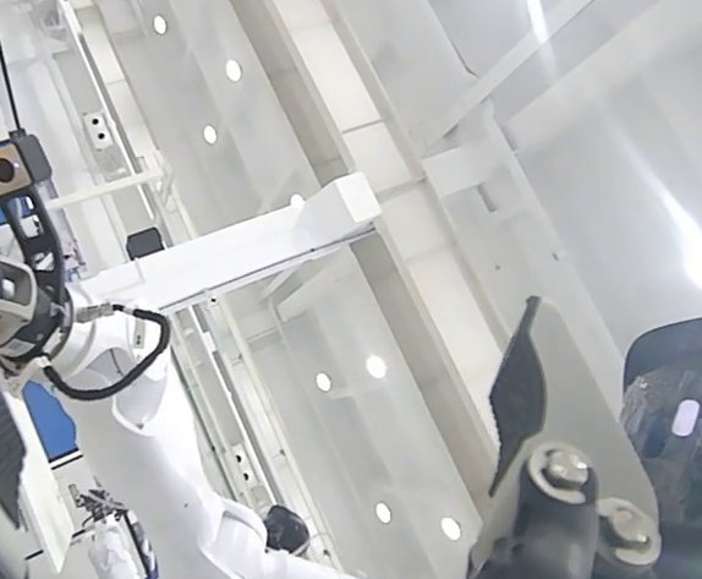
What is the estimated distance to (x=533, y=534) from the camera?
79 millimetres

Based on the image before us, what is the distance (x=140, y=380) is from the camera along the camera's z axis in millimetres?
435

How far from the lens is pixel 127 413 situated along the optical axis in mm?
429

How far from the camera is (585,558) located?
3.05 inches

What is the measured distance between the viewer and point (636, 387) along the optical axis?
65.0 centimetres

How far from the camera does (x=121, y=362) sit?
425mm

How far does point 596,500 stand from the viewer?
84 mm

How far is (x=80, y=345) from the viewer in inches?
15.58

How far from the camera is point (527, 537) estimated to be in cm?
7.9
